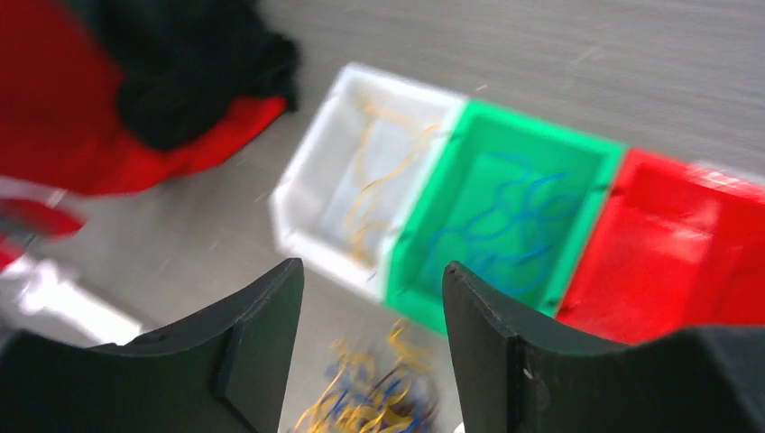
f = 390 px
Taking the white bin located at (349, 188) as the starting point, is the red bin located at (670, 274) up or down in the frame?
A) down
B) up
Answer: A) down
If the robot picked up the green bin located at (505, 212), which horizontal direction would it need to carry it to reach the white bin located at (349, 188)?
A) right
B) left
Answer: B) left
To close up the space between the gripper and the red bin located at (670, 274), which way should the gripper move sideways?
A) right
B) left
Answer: A) right
